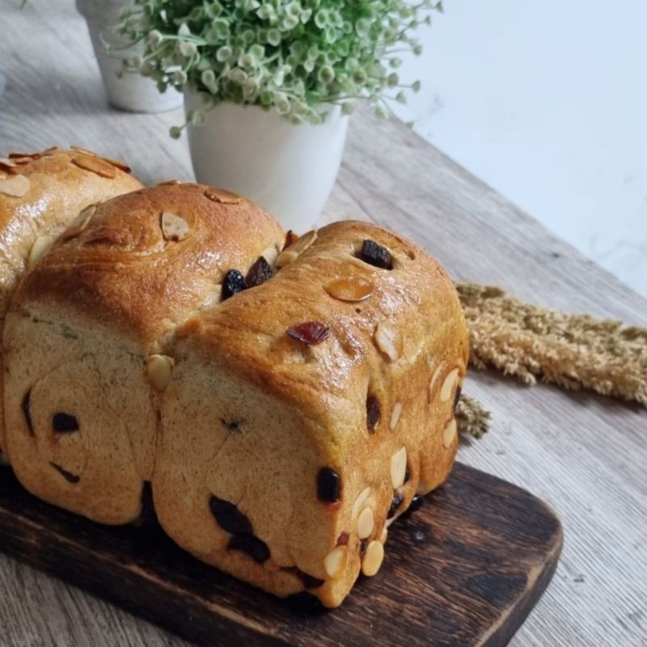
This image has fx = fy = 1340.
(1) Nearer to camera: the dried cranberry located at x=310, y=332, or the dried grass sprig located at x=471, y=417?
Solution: dried cranberry
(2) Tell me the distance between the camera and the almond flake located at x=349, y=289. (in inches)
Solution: 18.5
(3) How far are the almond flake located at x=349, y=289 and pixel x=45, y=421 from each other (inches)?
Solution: 4.7
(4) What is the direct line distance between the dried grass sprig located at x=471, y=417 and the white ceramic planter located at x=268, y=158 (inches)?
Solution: 7.2
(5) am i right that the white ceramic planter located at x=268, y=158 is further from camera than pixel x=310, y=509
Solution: yep
